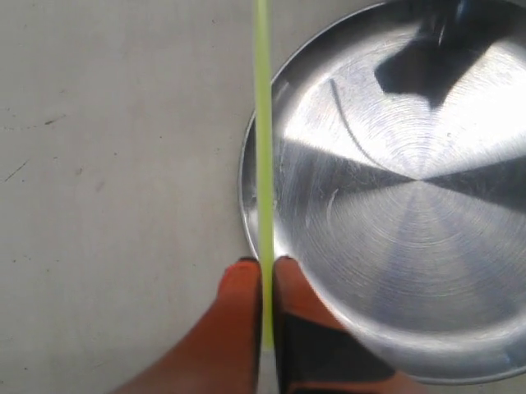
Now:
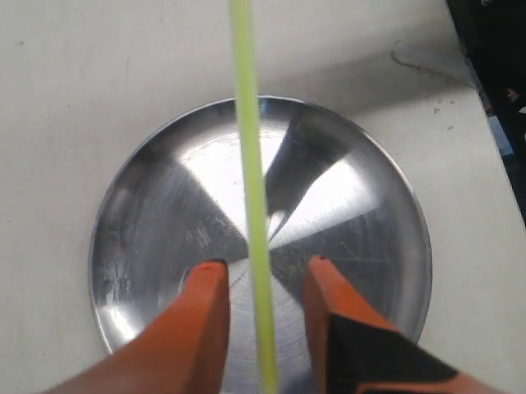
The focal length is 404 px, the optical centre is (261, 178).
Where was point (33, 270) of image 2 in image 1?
[184, 183]
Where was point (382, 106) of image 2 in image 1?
out of view
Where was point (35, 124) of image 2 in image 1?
[186, 39]
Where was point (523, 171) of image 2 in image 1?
out of view
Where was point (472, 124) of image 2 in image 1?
out of view
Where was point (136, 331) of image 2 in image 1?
[282, 250]
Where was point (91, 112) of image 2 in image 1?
[240, 26]
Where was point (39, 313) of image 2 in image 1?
[189, 224]
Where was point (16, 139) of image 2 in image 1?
[168, 54]
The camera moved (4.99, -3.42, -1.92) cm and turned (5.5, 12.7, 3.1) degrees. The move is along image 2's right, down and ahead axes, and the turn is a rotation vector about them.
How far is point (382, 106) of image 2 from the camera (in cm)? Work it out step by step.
Same point in image 1: out of view, so can't triangulate
Depth by eye ≈ 34.2 cm
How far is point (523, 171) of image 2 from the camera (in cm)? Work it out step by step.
Same point in image 1: out of view, so can't triangulate
Depth by eye ≈ 36.2 cm
